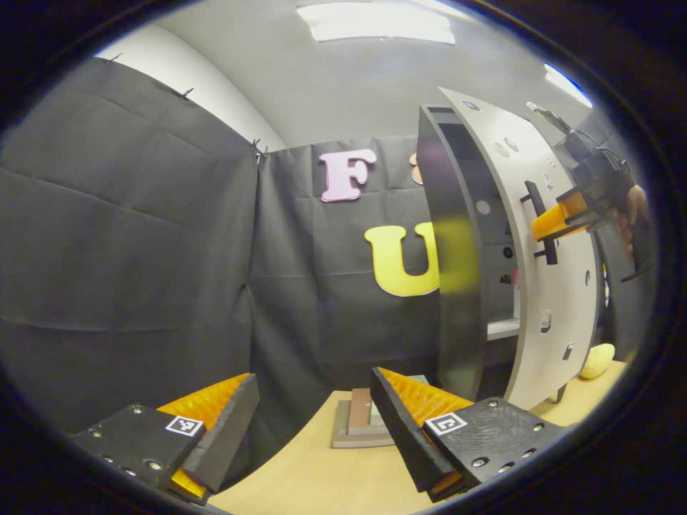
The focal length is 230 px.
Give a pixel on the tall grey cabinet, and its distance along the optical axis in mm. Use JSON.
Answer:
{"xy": [456, 301], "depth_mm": 545}

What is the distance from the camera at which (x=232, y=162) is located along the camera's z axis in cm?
97.1

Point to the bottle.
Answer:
(515, 297)

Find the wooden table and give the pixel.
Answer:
(315, 479)

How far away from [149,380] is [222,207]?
82.6 centimetres

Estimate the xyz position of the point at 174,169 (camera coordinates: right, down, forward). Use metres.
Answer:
(-0.604, -0.378, 0.609)

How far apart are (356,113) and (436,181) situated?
2.11 meters

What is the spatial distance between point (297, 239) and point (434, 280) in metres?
0.62

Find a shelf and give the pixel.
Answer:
[504,329]

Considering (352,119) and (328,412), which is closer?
(328,412)

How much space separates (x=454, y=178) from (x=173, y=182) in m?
0.88

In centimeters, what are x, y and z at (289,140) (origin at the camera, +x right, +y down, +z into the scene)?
(-63.4, -169.5, 249.1)

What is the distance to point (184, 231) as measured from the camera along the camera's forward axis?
0.65 meters

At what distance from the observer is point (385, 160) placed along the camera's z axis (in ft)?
3.59

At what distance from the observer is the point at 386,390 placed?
0.12m

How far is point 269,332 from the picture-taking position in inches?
35.40

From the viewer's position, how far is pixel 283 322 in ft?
2.99

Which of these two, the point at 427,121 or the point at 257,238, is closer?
the point at 427,121

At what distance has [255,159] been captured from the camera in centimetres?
119.7

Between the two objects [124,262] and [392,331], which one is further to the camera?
[392,331]

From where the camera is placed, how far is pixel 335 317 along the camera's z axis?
904mm
